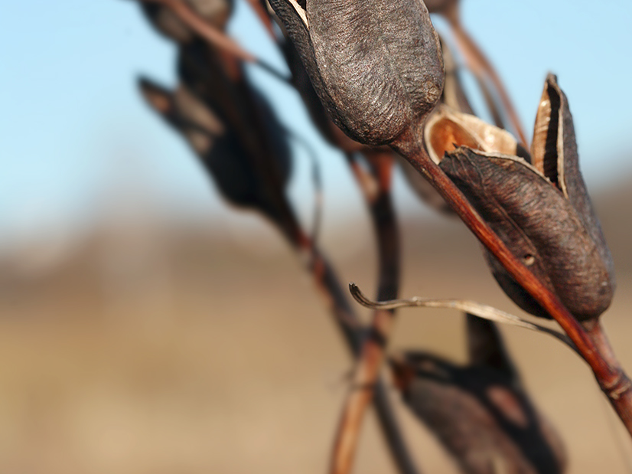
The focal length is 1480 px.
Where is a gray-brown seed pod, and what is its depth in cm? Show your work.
Location: (532, 201)
Endpoints: (476, 118), (601, 313)
Size in the image = sqrt((601 - 476)^2 + (313 - 118)^2) = 232 px
Actual size ≈ 2.9 cm
Depth = focal length * actual size / size in the image = 1480 * 2.9 / 232 = 18.5 cm
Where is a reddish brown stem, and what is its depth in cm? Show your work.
Location: (484, 73)
Endpoints: (448, 11), (529, 148)
Size in the image = sqrt((529 - 448)^2 + (148 - 11)^2) = 159 px
Actual size ≈ 2.9 cm
Depth = focal length * actual size / size in the image = 1480 * 2.9 / 159 = 27.0 cm
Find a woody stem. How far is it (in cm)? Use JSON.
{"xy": [403, 451], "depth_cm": 27.3}
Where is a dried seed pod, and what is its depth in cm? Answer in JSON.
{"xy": [360, 29], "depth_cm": 17.7}
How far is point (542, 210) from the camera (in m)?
0.18
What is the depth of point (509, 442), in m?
0.25
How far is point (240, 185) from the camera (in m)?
0.28
